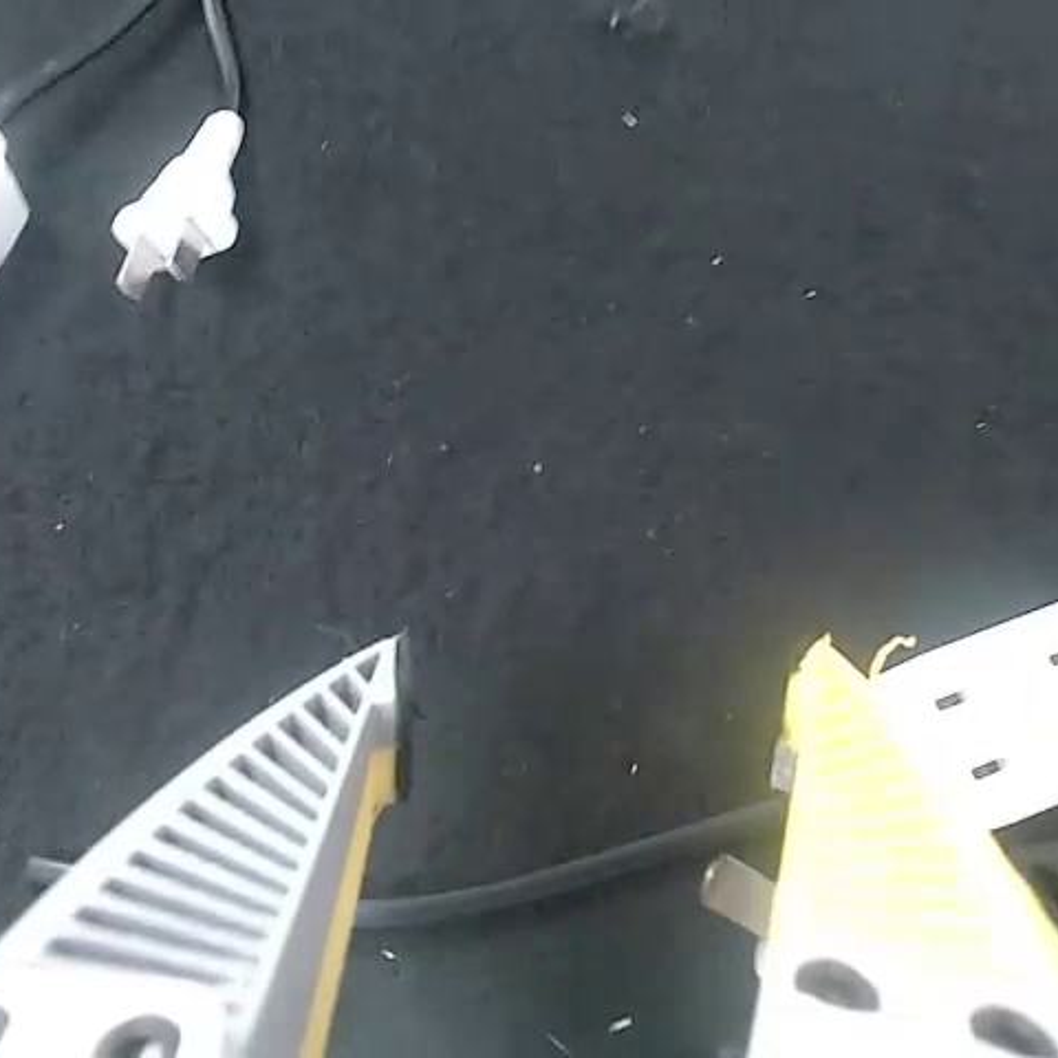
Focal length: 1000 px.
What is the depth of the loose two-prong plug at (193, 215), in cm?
20.8
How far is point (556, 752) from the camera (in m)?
0.18
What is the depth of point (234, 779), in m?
0.10
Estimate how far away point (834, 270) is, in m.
0.23
